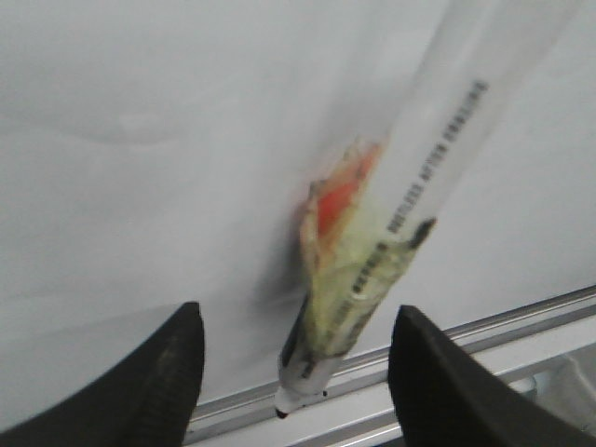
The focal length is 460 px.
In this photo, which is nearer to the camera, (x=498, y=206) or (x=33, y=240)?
(x=33, y=240)

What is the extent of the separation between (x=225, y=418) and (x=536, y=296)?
0.129 metres

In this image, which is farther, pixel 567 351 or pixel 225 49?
pixel 567 351

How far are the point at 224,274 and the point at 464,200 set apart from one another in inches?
2.62

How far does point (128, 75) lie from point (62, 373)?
0.303 feet

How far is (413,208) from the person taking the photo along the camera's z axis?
0.078m

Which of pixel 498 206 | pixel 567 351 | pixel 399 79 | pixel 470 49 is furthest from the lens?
pixel 567 351

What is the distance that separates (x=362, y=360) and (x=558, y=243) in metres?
0.081

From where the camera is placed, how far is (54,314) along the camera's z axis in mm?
109

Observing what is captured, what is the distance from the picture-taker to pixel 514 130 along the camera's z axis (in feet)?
0.363

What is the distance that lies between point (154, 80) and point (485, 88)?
0.052 metres

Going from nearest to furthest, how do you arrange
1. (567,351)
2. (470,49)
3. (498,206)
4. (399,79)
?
(470,49)
(399,79)
(498,206)
(567,351)

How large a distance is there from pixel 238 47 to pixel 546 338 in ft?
0.759

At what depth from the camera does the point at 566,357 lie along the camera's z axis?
238 millimetres

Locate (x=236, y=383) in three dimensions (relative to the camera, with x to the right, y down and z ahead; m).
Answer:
(-0.022, 0.062, 0.160)

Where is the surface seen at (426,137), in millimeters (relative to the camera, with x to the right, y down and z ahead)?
(20, -10, 71)

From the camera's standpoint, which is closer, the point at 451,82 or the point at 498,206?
the point at 451,82

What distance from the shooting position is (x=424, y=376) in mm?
91

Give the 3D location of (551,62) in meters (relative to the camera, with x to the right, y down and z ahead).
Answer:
(0.054, -0.030, 0.099)

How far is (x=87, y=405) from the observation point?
0.227 ft

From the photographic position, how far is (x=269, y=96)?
0.278ft

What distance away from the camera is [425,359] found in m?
0.090

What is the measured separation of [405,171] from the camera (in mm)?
76
